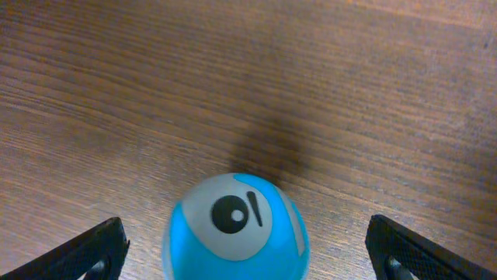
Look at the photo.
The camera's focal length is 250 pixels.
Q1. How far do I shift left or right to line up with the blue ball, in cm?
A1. 0.4 left

